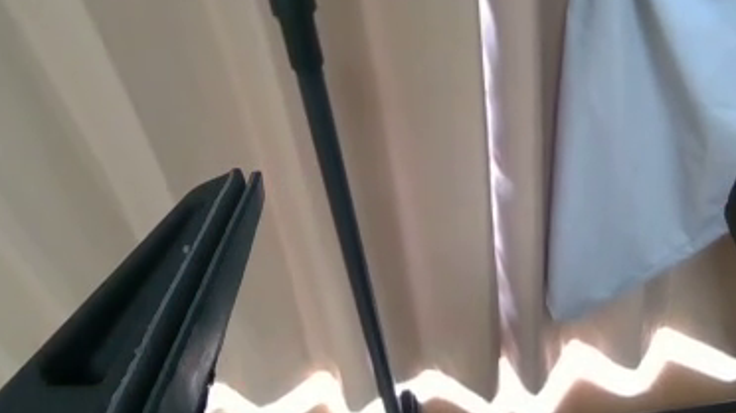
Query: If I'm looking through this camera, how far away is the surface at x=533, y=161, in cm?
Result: 77.8 centimetres.
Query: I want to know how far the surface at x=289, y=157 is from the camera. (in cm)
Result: 80.5 centimetres.
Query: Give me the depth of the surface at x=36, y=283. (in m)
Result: 0.962 metres.
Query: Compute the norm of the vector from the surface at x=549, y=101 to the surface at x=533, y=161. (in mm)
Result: 80 millimetres.
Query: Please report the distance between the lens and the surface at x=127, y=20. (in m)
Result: 0.699 metres.
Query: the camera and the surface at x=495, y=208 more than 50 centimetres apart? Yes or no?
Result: Yes.
